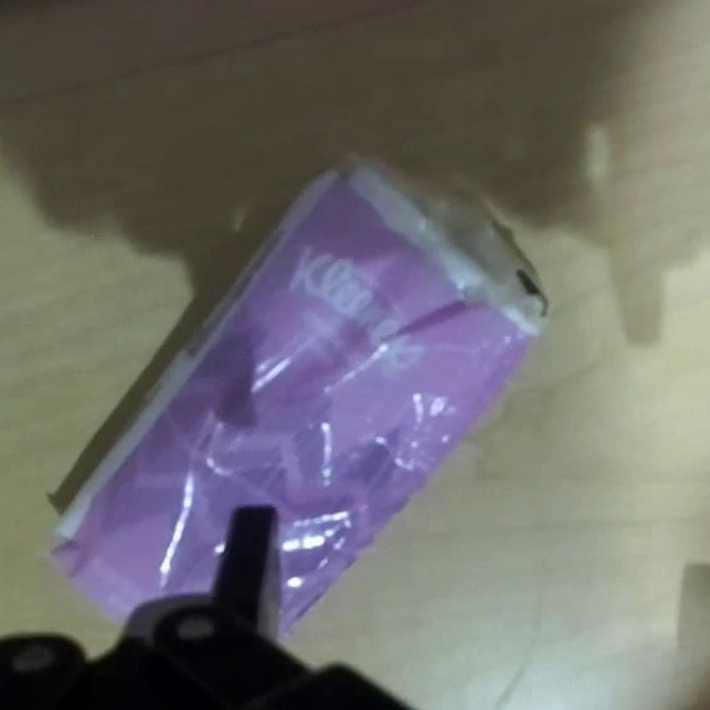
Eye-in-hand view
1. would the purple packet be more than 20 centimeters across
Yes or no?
No.
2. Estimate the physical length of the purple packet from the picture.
12.3 centimeters.
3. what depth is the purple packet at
19.1 centimeters.
